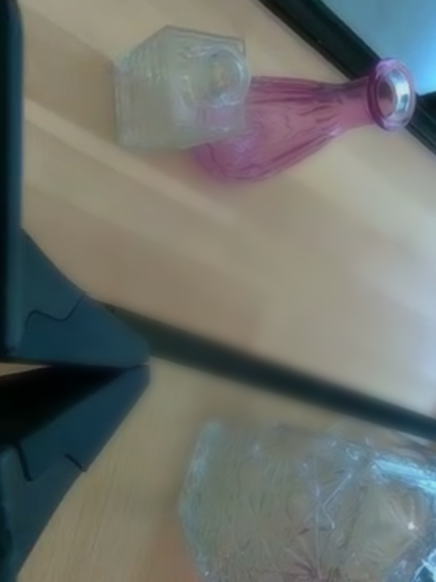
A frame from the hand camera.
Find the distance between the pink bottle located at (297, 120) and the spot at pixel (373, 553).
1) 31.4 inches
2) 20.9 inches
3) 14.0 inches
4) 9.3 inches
4
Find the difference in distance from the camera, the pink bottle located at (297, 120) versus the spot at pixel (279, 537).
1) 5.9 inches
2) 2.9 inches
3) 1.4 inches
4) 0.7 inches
1
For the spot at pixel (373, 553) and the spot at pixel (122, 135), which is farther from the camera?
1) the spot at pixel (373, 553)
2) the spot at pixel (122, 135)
2
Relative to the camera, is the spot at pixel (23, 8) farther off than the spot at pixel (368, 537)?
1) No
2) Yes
2
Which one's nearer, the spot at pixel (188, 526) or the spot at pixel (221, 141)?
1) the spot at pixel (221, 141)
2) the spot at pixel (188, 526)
2
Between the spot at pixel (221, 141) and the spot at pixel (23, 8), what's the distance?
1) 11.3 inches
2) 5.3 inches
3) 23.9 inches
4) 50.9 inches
2
